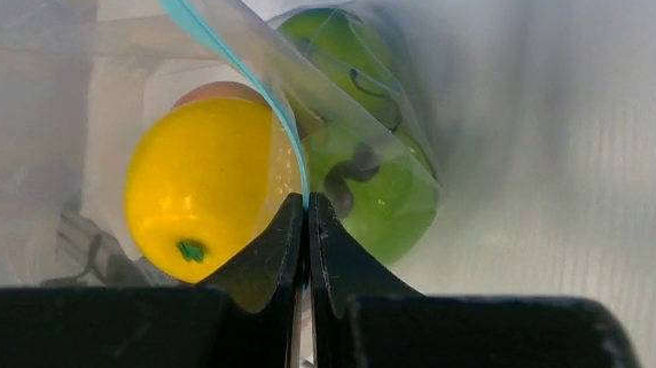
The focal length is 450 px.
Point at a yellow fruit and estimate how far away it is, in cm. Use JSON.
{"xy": [207, 185], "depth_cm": 15.6}
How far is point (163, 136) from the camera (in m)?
0.17
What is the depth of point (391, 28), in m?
0.30
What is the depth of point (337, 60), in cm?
24.2
